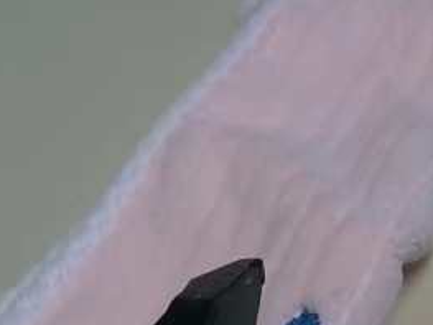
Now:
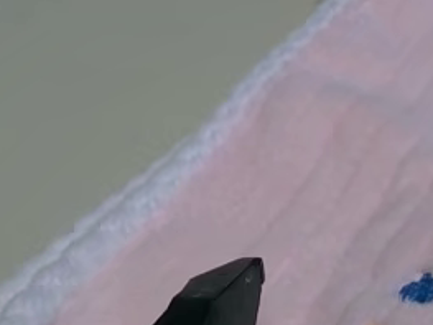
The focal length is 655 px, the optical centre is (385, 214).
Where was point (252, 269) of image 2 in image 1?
on the gripper
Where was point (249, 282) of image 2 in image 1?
on the gripper
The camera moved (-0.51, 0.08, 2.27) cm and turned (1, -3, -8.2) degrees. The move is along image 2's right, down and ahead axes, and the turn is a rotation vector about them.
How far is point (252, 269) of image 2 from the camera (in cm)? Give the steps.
In image 1: it moves with the camera, so can't triangulate
Depth ~ 11.6 cm
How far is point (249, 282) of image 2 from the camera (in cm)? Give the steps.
In image 1: it moves with the camera, so can't triangulate
Depth ~ 11.4 cm
